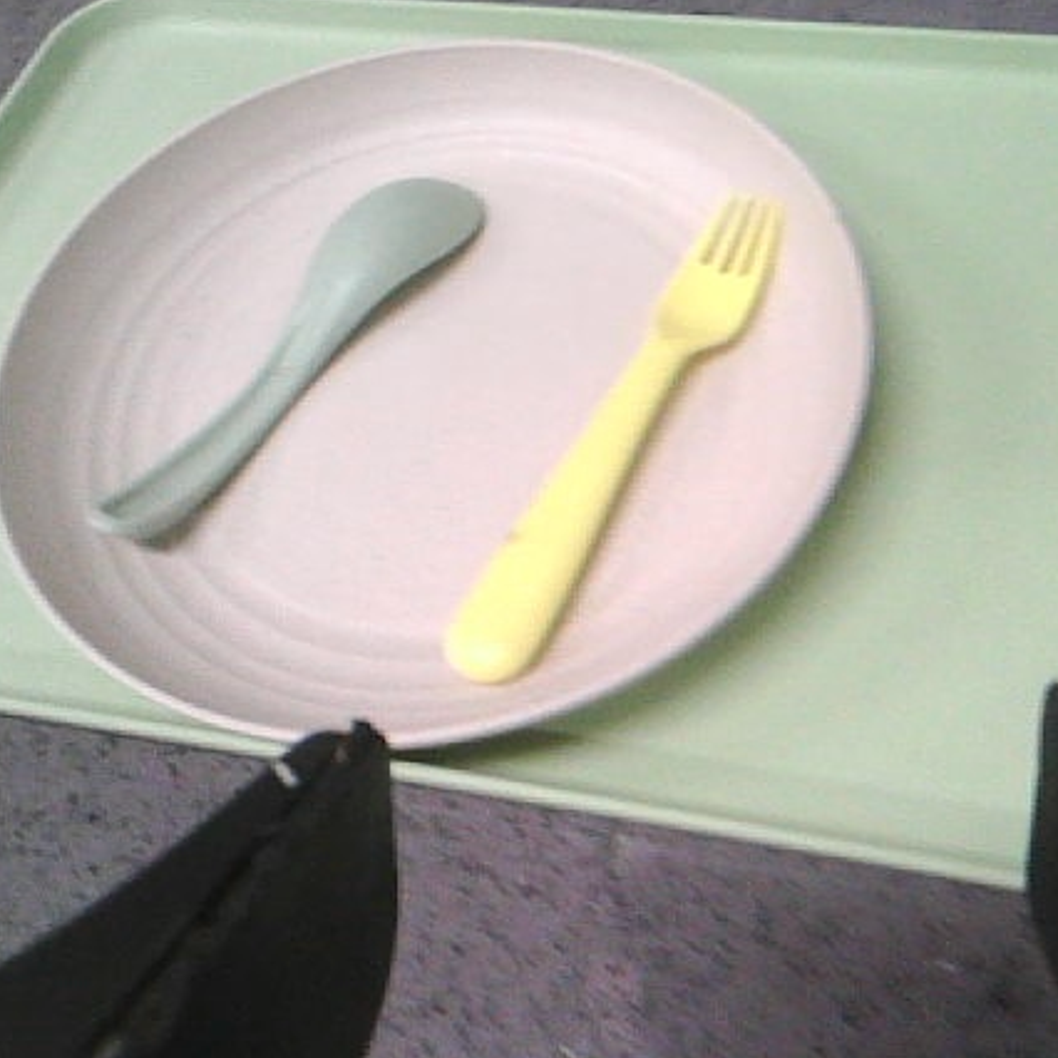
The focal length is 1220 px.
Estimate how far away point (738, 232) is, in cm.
35.3
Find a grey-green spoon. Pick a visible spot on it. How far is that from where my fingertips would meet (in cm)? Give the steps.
Where the fingertips would meet: at (711, 811), depth: about 11.7 cm
Grey-green spoon: at (403, 229), depth: about 35.2 cm
Forward = object depth - fingertip depth = 35.2 - 11.7 = 23.5 cm
Right of the fingertips: about -8.2 cm
Down from the fingertips: about -10.2 cm
Total distance = sqrt(forward^2 + right^2 + down^2) = sqrt(23.5^2 + (-8.2)^2 + (-10.2)^2) = 26.9 cm
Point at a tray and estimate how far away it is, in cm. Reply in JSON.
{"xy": [1017, 540], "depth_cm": 30.0}
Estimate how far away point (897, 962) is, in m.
0.25
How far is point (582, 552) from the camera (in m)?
0.30
